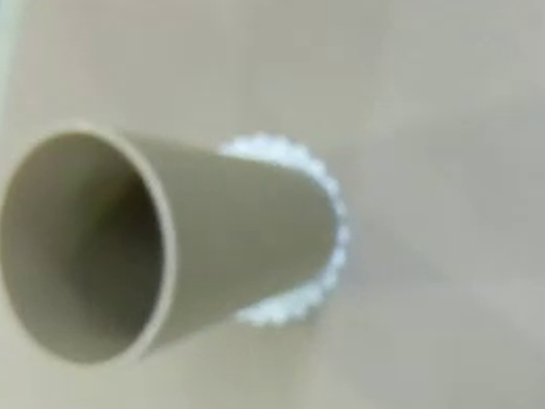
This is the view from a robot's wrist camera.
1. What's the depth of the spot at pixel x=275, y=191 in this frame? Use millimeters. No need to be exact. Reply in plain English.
From the viewpoint of this photo, the spot at pixel x=275, y=191 is 293 mm away.
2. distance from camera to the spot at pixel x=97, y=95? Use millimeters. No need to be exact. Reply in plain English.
In this image, the depth of the spot at pixel x=97, y=95 is roughly 401 mm.
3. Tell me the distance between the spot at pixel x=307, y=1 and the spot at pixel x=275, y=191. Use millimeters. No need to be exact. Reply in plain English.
The spot at pixel x=307, y=1 and the spot at pixel x=275, y=191 sit about 103 mm from each other.
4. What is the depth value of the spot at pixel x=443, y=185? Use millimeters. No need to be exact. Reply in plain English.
Along the camera's viewing axis, the spot at pixel x=443, y=185 is 323 mm out.
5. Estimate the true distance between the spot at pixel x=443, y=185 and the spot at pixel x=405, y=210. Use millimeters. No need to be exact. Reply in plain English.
Straight-line distance, the spot at pixel x=443, y=185 to the spot at pixel x=405, y=210: 21 mm.
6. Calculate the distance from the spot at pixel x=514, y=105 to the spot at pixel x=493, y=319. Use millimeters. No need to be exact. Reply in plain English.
Measured point to point, the spot at pixel x=514, y=105 and the spot at pixel x=493, y=319 are 94 mm apart.
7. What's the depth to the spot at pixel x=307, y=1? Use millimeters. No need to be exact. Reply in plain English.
The spot at pixel x=307, y=1 lies at roughly 344 mm from the camera.
